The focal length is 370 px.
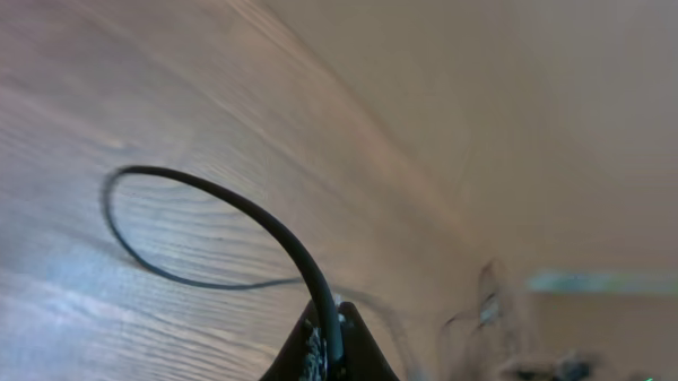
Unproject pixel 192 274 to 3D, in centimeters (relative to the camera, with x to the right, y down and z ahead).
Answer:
(-13.4, 7.7, 33.6)

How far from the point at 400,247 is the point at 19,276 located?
474mm

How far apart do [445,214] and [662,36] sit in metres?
0.428

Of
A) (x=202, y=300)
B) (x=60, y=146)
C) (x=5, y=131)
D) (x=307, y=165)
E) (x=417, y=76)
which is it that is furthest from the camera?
(x=417, y=76)

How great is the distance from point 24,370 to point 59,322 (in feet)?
0.105

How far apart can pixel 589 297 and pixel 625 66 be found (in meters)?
0.798

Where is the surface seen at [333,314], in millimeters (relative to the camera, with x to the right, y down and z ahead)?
(-1, 28, 82)

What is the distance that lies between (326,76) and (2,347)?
439 millimetres

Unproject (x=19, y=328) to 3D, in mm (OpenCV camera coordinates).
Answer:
(-214, 92, 242)

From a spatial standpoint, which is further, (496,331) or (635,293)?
(635,293)

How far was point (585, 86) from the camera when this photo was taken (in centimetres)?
46.6

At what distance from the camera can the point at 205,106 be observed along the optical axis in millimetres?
372

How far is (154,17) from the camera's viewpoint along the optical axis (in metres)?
0.346

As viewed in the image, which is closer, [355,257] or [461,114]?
[355,257]

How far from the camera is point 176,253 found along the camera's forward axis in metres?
0.328

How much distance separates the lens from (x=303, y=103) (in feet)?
1.574

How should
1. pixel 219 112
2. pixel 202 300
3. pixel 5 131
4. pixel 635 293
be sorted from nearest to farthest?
1. pixel 5 131
2. pixel 202 300
3. pixel 219 112
4. pixel 635 293

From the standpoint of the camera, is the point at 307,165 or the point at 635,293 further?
the point at 635,293

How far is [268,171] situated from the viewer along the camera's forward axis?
42.1 centimetres

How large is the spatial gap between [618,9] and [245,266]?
1.530ft

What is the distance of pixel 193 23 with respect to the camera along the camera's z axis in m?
0.377

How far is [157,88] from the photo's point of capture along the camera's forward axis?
0.338 m

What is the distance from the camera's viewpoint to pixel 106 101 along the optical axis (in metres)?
0.304
